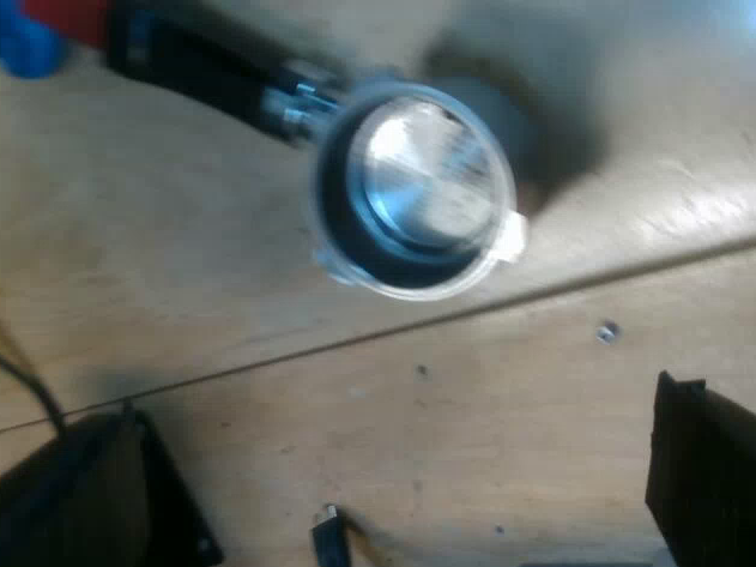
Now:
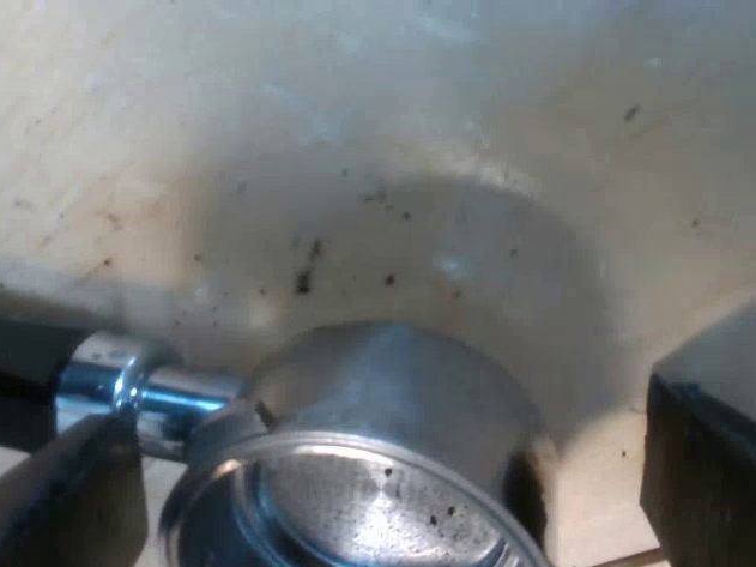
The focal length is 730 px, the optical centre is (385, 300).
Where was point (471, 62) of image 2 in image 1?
out of view
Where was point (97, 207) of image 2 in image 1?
out of view
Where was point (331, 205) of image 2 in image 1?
[466, 5]
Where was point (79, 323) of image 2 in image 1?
[293, 62]
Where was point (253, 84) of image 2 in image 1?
out of view
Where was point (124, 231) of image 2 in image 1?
[341, 2]
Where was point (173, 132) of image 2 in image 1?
out of view
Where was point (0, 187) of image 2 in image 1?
out of view
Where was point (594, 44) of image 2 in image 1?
out of view
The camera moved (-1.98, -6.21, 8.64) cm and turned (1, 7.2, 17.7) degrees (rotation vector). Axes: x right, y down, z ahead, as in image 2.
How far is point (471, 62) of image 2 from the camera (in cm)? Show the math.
Match in image 1: out of view, so can't triangulate
Depth ≈ 10.1 cm
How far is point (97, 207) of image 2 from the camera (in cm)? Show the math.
Match in image 1: out of view, so can't triangulate
Depth ≈ 13.4 cm
